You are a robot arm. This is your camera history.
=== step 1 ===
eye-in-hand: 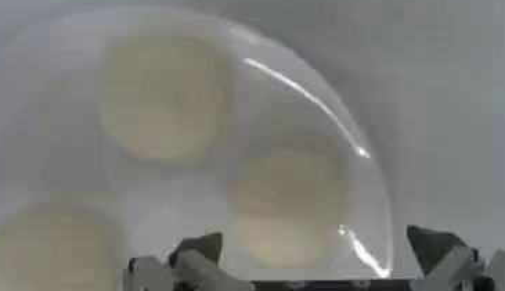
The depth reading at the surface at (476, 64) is 36.2 cm.
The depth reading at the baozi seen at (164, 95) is 30.8 cm.
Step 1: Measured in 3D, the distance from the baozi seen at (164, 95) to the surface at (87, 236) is 10.2 cm.
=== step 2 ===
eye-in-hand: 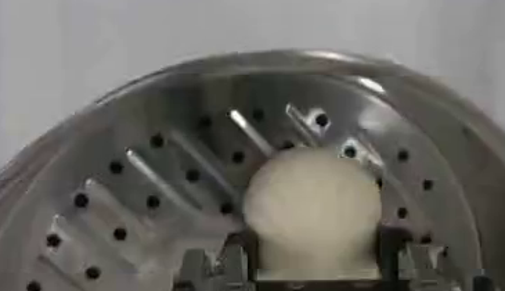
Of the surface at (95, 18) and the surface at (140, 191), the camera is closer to the surface at (140, 191).
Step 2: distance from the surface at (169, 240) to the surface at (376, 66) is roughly 13.7 cm
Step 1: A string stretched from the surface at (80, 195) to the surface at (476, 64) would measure 32.1 cm.
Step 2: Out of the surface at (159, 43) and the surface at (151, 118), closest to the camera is the surface at (151, 118).
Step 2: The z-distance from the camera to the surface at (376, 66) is 16.8 cm.
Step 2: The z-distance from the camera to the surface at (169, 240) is 23.7 cm.
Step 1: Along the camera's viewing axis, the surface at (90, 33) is 29.1 cm out.
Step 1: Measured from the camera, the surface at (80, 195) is 30.2 cm away.
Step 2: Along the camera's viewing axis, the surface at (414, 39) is 40.8 cm out.
